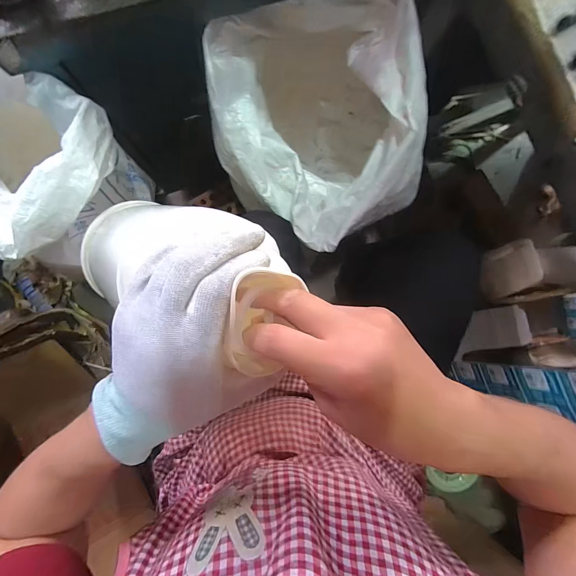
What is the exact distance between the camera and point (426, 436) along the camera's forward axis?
167 millimetres

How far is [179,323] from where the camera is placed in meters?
0.17

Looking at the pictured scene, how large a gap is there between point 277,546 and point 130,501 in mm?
873

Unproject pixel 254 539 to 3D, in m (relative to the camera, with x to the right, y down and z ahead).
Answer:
(-0.025, 0.182, 0.220)

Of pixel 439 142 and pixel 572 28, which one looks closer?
pixel 572 28

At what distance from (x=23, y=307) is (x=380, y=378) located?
1.14 meters

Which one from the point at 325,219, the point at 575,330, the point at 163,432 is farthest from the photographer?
the point at 575,330

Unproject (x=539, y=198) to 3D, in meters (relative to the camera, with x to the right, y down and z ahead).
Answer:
(0.741, -0.266, 0.947)

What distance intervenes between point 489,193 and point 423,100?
65.4 centimetres

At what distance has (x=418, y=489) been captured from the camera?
0.45 metres

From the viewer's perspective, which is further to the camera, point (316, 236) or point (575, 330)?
point (575, 330)

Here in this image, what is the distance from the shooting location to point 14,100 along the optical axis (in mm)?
534

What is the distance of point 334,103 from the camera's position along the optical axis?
60.1 cm

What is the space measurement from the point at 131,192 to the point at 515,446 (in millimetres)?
684

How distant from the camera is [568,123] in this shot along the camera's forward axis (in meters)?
0.33

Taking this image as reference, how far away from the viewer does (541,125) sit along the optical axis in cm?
36.5

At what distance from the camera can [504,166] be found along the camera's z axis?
3.359 feet

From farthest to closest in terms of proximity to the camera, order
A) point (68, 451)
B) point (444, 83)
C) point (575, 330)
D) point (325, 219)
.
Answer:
point (575, 330) → point (444, 83) → point (325, 219) → point (68, 451)

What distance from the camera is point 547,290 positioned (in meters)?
0.97

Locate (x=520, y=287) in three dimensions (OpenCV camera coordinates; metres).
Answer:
(0.730, -0.002, 1.008)

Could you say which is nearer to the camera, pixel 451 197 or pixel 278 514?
pixel 278 514

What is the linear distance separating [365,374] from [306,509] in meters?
0.15

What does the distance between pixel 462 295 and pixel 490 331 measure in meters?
0.17
